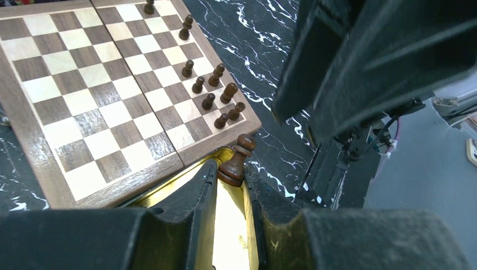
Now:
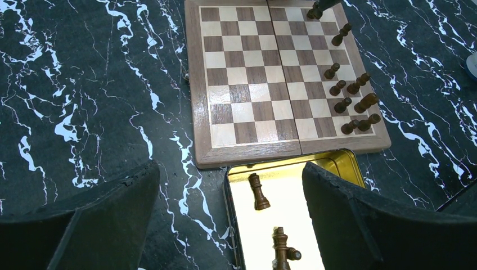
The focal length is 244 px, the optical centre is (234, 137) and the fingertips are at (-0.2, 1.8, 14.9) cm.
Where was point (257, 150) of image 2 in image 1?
[134, 181]
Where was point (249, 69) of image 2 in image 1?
[94, 89]
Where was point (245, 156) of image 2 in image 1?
[122, 193]
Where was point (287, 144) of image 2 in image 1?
[165, 161]
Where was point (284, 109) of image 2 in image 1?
[150, 124]
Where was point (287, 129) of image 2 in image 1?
[161, 144]
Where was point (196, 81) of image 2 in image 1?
[22, 125]
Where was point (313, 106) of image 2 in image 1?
[180, 110]
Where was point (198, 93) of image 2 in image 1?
[32, 138]
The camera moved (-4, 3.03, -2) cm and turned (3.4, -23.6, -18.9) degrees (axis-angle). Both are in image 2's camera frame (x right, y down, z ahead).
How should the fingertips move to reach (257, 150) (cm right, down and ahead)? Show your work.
Same point in image 1: (134, 181)
Lens distortion: small
Without the rotation = (134, 181) rotated by (-3.4, 23.6, 18.9) degrees = (227, 175)
Shift in x = 227 - 257 = -30 px
Pixels from centre = 227 - 234 = -7 px
Depth = (focal length * move right - pixels from centre * move ahead) / shift = (244 * (-4) - (-7) * (-2)) / (-30) = (-976 - 14) / (-30) = -990 / (-30) = 33.0 cm
Right of the camera = (x - centre x) * depth / focal length = (257 - 234) * 33.0 / 244 = 3.1 cm
Down from the camera = (y - centre y) * depth / focal length = (150 - 137) * 33.0 / 244 = 1.8 cm
Offset = (right, down, depth) - fingertips = (3.1, 1.8, 33.0) - (-0.2, 1.8, 14.9) = (3.3, 0.0, 18.1) cm
Is that point where the fingertips would close? no
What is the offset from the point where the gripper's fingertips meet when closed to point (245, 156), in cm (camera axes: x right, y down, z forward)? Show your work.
Same point in image 1: (122, 193)
Lens distortion: small
Without the rotation = (122, 193) rotated by (-3.4, 23.6, 18.9) degrees = (214, 181)
Shift in x = 214 - 245 = -31 px
Pixels from centre = 214 - 234 = -20 px
Depth = (focal length * move right - pixels from centre * move ahead) / shift = (244 * (-4) - (-20) * (-2)) / (-31) = (-976 - 40) / (-31) = -1016 / (-31) = 32.8 cm
Right of the camera = (x - centre x) * depth / focal length = (245 - 234) * 32.8 / 244 = 1.5 cm
Down from the camera = (y - centre y) * depth / focal length = (156 - 137) * 32.8 / 244 = 2.6 cm
Offset = (right, down, depth) - fingertips = (1.5, 2.6, 32.8) - (-0.2, 1.8, 14.9) = (1.7, 0.8, 17.9) cm
Is that point where the fingertips would close? no
